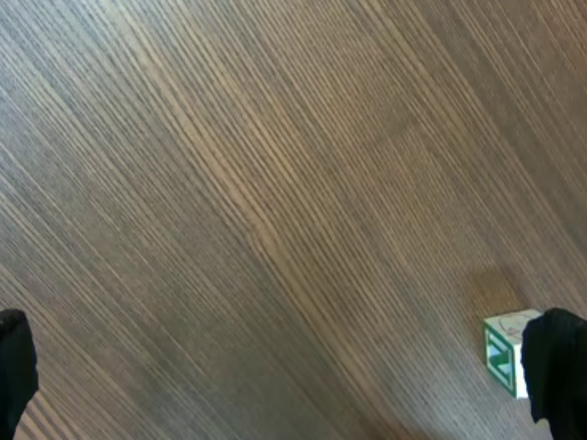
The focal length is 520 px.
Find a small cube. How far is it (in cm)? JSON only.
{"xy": [504, 327], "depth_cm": 26.4}
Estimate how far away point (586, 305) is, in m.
0.284
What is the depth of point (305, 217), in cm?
25.3
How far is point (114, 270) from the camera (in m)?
0.242
